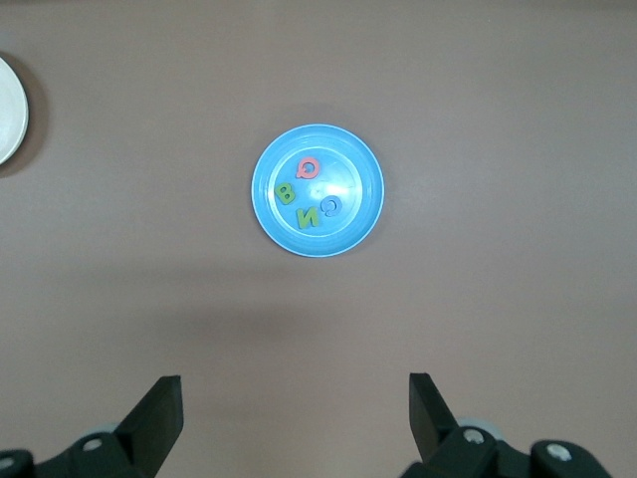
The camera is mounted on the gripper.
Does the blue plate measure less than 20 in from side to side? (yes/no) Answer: Yes
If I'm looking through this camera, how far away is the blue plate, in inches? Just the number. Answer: 23.3
